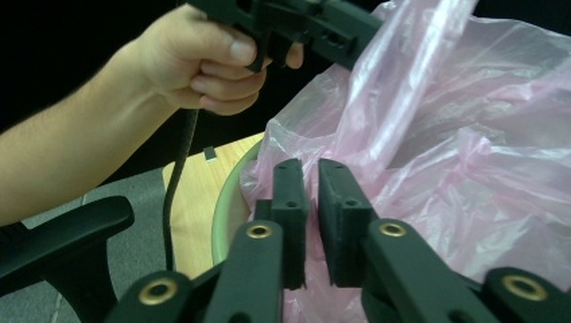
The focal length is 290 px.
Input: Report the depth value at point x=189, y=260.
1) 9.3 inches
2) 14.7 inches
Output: 2
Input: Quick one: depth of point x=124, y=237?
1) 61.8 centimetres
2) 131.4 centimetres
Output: 2
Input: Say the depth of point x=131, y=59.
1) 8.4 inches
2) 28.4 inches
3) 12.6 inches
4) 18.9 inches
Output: 1
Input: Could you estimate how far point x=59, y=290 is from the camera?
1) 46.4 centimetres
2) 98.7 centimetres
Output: 1
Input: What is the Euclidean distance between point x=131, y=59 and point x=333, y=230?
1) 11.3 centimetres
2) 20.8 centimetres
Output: 2
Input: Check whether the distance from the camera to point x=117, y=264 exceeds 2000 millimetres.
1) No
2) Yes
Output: 1
